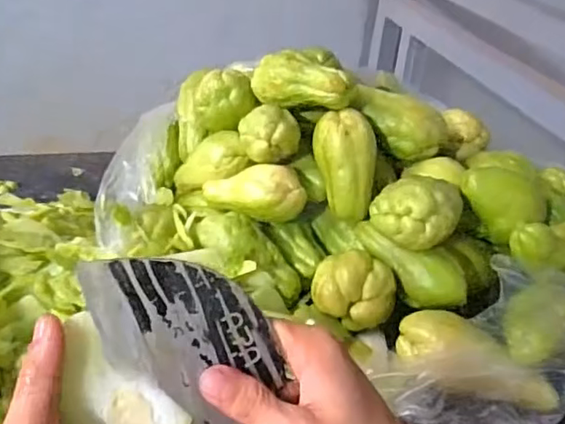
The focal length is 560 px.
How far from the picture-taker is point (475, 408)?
0.469m

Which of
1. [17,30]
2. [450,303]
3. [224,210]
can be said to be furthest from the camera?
[17,30]

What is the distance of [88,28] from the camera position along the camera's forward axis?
5.082 feet

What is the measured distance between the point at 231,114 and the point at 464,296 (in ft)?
1.043

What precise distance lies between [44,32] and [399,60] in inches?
37.08

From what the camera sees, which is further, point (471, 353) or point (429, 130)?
point (429, 130)

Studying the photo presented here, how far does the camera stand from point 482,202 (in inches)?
22.22

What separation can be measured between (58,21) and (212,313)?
4.771ft

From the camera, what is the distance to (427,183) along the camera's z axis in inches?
20.31

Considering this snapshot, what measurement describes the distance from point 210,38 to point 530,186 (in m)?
1.277

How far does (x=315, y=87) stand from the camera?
58.3cm

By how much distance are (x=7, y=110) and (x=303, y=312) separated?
130.5 cm

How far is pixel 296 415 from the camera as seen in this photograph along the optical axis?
0.913ft

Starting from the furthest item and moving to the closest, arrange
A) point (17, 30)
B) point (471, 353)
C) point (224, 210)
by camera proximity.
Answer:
point (17, 30), point (224, 210), point (471, 353)

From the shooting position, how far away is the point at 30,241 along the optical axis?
1.787 ft

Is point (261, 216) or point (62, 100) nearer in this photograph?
point (261, 216)

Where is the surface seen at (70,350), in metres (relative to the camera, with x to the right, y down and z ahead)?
(-0.105, 0.068, 0.278)

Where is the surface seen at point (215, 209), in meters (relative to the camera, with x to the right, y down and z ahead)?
(-0.073, -0.003, 0.615)

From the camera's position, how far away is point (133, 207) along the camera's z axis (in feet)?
1.954

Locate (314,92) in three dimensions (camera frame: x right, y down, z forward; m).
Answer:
(0.033, -0.124, 0.586)

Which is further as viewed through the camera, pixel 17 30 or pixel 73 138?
pixel 73 138

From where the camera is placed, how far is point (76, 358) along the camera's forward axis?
0.279m

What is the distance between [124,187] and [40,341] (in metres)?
0.358
